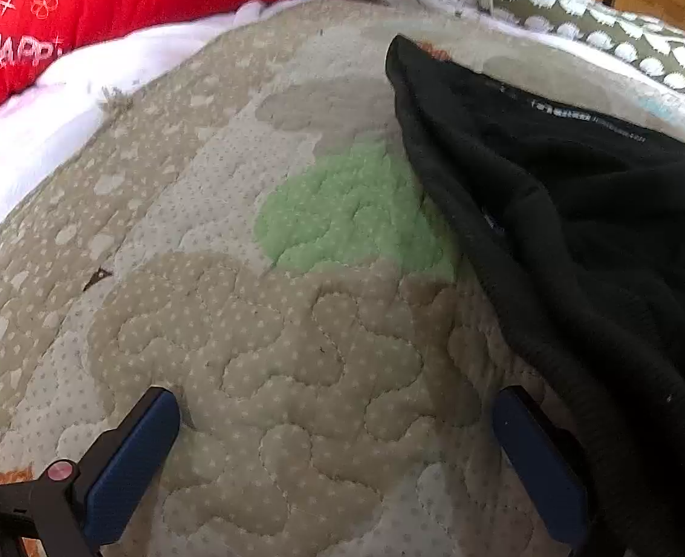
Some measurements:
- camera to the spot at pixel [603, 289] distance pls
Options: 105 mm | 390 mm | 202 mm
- 105 mm
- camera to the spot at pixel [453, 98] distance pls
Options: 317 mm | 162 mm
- 162 mm
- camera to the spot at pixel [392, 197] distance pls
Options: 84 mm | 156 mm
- 156 mm
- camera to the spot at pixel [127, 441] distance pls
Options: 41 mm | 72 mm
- 72 mm
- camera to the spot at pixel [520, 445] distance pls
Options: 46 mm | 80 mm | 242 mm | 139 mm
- 80 mm
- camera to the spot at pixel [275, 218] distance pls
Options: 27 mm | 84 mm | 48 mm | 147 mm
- 147 mm
